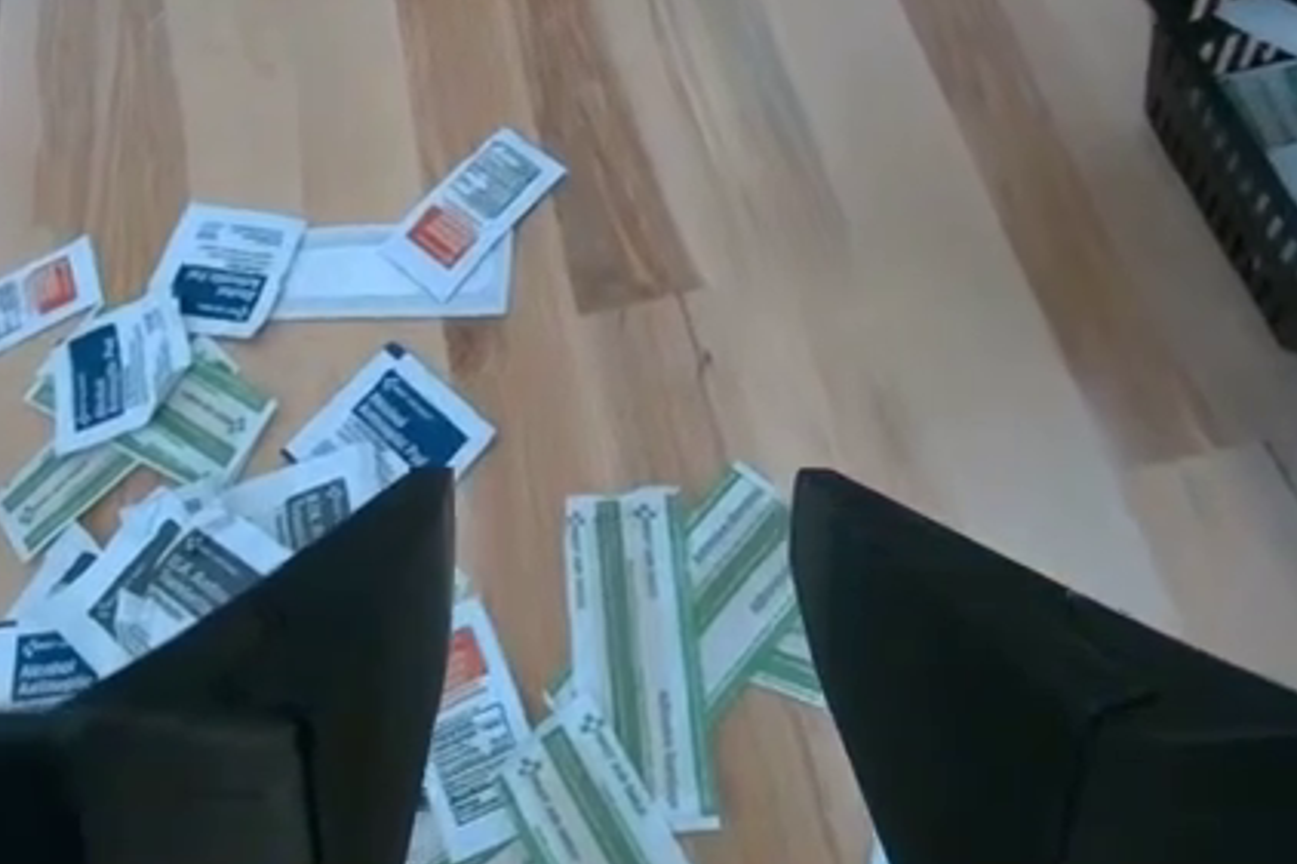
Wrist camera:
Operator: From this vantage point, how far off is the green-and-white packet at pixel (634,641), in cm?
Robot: 27.1 centimetres.
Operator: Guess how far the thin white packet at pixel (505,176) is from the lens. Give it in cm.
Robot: 34.2 centimetres.
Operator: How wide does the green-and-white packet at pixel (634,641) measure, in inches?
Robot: 1.3 inches.
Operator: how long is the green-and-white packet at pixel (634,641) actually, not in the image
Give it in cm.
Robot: 7.5 centimetres.
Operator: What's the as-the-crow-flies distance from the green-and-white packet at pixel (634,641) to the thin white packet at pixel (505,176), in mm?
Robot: 159 millimetres.
